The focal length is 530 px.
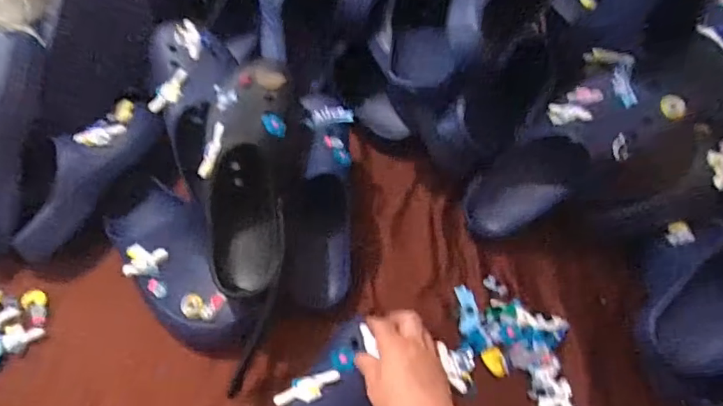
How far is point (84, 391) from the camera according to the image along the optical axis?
1.879 feet

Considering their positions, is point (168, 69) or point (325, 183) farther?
point (168, 69)

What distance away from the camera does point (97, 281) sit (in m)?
0.655

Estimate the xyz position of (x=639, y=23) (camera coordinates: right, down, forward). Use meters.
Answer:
(0.393, -0.254, 0.746)

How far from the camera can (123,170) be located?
2.201 feet

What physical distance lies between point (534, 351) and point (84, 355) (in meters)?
0.513

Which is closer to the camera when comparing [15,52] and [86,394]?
[86,394]

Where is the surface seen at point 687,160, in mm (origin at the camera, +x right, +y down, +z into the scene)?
(387, -51, 627)

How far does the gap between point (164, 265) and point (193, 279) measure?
0.122 ft

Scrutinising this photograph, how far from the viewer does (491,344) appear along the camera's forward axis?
24.00 inches

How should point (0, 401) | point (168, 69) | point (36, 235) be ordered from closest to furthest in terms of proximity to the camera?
point (0, 401)
point (36, 235)
point (168, 69)

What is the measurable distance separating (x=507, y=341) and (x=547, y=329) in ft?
0.162

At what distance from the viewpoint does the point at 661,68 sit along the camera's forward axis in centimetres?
71.9

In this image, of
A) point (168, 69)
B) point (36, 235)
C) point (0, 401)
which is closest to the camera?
point (0, 401)

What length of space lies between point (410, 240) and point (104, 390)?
1.323 ft

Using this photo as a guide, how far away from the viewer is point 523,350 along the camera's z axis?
61.1 centimetres

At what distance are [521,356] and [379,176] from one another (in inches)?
12.52

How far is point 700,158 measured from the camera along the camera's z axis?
622mm

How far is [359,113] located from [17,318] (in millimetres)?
514

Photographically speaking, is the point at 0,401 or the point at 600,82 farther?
the point at 600,82

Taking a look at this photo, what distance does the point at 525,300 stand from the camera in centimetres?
64.8

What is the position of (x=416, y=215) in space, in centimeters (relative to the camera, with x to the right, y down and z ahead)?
(7.7, 1.7, 73.4)

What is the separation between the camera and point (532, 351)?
1.992 feet
